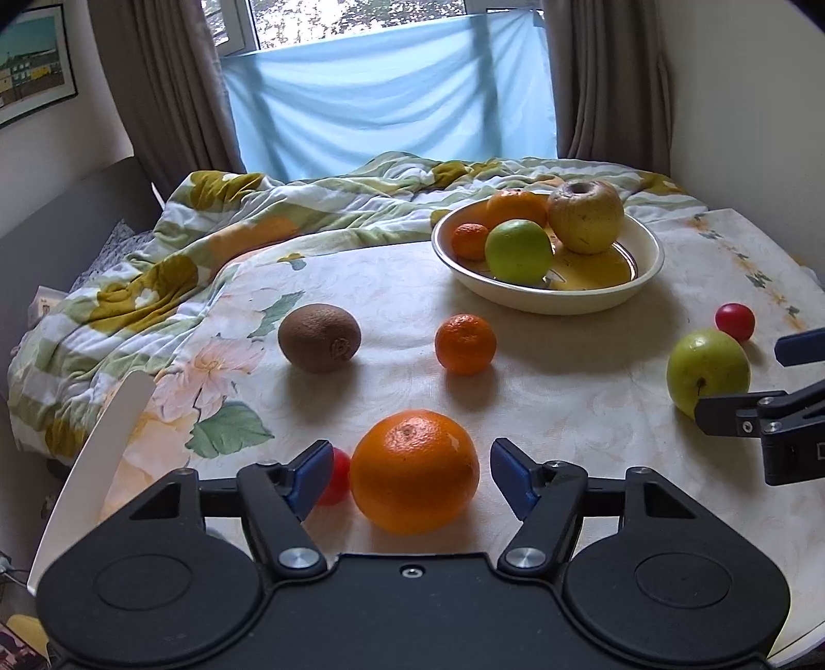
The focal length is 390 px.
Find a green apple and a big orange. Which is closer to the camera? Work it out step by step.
Green apple: pixel (516, 247), depth ≈ 26.7 cm
Big orange: pixel (413, 471), depth ≈ 13.6 cm
Depths: 13.6 < 26.7
Closer to the camera: big orange
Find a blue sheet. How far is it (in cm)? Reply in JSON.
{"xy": [459, 87], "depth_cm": 120.9}
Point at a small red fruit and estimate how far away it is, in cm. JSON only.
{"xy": [735, 319], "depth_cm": 20.7}
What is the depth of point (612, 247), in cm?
31.1
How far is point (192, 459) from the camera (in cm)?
21.8
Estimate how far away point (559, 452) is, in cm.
18.6
